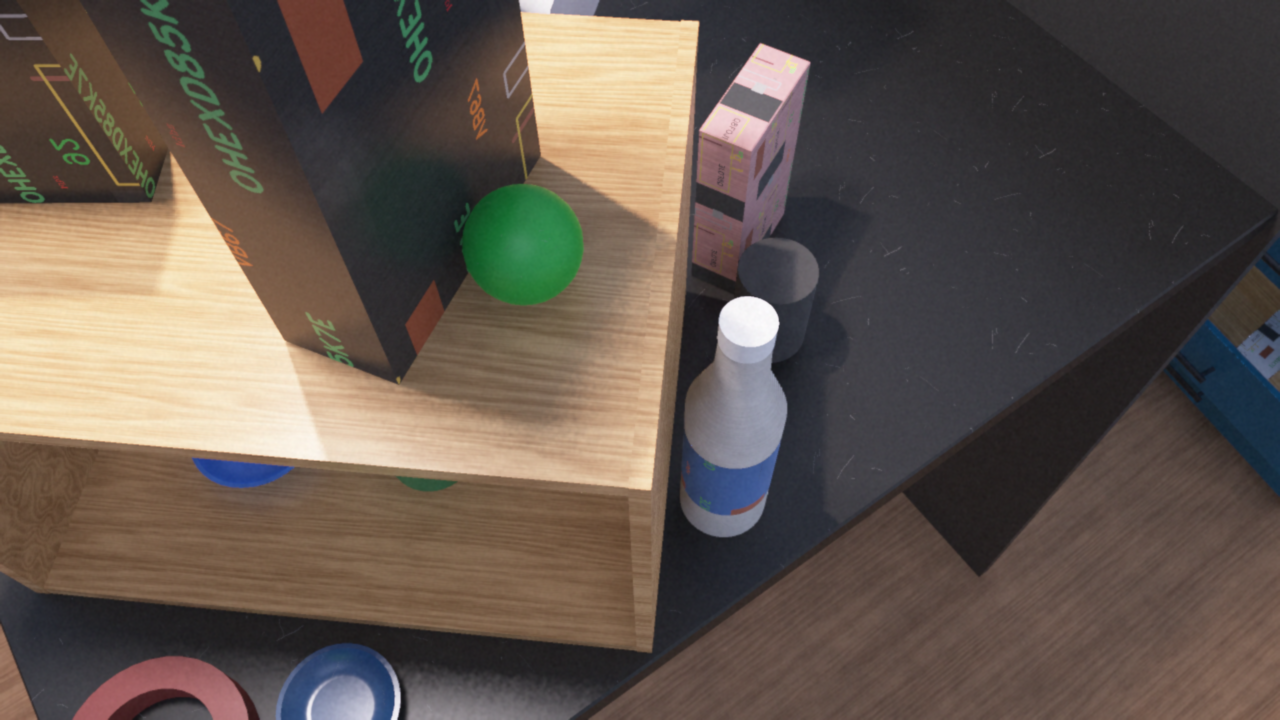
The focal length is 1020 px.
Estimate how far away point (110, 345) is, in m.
0.47
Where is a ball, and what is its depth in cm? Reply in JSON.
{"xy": [522, 244], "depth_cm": 43.7}
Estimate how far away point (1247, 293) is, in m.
1.72
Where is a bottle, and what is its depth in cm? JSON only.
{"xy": [733, 424], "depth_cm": 57.3}
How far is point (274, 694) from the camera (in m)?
0.66
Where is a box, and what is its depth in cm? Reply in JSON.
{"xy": [746, 163], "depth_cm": 67.4}
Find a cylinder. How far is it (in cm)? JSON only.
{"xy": [781, 287], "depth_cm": 71.1}
